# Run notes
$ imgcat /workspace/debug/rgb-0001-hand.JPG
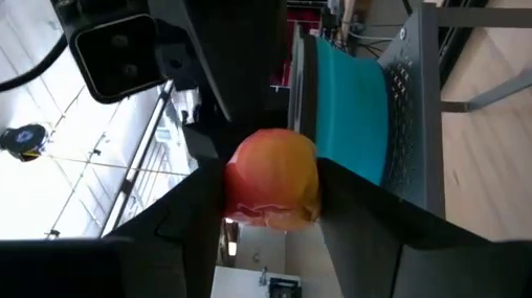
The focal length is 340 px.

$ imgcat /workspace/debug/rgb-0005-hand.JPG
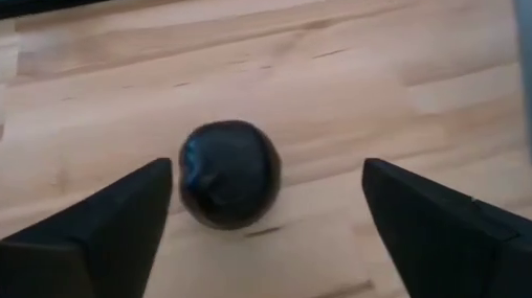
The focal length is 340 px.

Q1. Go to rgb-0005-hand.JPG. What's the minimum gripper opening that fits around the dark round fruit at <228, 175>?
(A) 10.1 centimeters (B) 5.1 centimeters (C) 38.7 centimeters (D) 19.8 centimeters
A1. B

